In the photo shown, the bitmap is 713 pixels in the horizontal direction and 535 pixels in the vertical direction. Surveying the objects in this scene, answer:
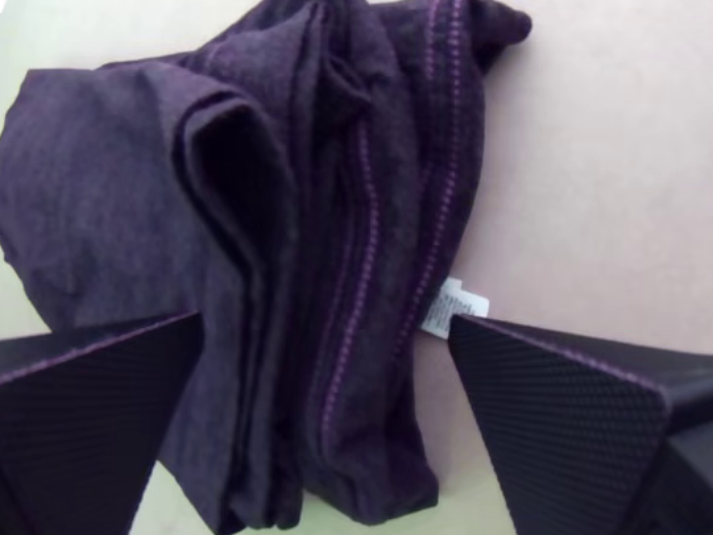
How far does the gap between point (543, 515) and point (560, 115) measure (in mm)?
104

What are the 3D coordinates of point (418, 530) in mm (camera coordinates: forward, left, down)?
(143, -23, 95)

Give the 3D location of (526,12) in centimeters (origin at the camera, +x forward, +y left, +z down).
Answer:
(11.9, -5.5, -7.8)

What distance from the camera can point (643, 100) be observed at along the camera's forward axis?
10.4 centimetres

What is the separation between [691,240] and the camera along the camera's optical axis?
0.329ft

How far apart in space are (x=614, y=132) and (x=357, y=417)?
0.106 metres

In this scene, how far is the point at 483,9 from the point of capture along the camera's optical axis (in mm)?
103

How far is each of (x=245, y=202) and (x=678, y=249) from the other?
116mm

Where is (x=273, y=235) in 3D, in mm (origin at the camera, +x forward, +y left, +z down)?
(106, 20, -8)

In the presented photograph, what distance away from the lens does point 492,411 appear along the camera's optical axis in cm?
9.4

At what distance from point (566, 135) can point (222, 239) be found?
9.8 cm

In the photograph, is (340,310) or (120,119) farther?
(120,119)

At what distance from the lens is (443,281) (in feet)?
0.417

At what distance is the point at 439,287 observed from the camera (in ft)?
0.420

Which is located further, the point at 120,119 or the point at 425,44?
the point at 120,119

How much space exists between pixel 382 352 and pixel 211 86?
7.6cm

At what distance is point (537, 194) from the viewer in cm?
12.2

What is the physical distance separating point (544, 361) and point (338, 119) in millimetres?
73

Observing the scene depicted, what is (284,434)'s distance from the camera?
130 millimetres

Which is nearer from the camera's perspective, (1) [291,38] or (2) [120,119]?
(1) [291,38]

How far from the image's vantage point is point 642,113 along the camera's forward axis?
0.105m
